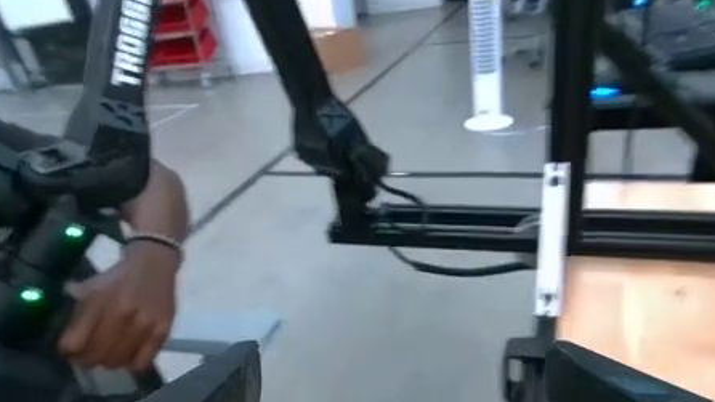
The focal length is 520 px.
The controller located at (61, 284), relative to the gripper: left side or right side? Left for the controller located at (61, 284).
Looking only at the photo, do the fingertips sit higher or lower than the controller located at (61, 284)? The fingertips are lower in the photo.
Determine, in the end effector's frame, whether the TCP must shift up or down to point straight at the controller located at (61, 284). Move down.
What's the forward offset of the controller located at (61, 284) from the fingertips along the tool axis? The controller located at (61, 284) is 23.8cm ahead.
